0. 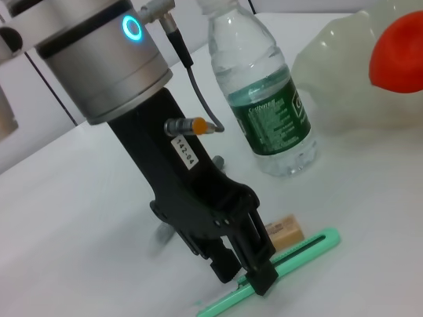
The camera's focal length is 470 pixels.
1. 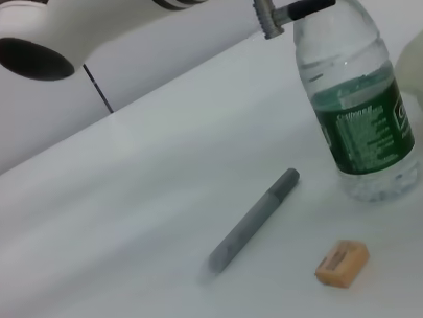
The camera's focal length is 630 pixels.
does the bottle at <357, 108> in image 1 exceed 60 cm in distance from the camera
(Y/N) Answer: N
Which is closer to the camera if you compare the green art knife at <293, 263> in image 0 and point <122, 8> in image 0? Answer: point <122, 8> in image 0
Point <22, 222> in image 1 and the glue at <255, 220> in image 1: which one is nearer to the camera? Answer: glue at <255, 220> in image 1
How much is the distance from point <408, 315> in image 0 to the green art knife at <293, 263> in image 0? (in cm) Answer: 8.6
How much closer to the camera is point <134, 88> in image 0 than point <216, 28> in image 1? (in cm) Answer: 67.1
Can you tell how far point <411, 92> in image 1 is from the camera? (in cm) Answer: 45.9
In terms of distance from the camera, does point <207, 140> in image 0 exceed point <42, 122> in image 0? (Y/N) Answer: N
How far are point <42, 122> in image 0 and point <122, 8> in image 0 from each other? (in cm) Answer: 64.4
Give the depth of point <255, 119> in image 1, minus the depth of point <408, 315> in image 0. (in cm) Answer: 40.1
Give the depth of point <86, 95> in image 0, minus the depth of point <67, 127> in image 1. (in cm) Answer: -64.8
